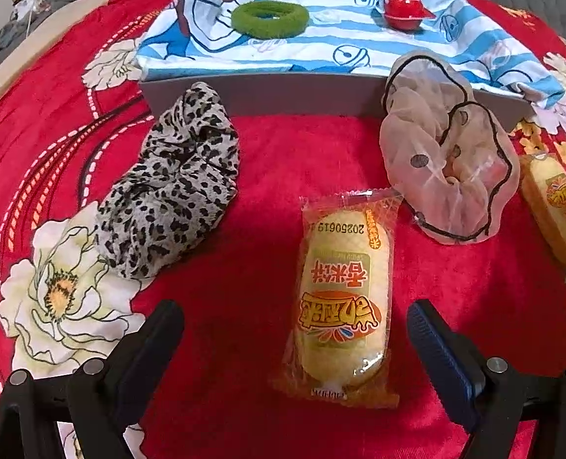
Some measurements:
Calculate the distance from the spot at <203, 390> to the spot at <40, 160>. (in inches)
7.6 in
From the camera, how far is the spot at <172, 145>? (in inches)
6.4 in
Report the depth value at the spot at <348, 450>. (in inches)
4.1 in
Need the camera-distance difference: the spot at <238, 91> minus the spot at <203, 390>. (in inches)
2.4 in
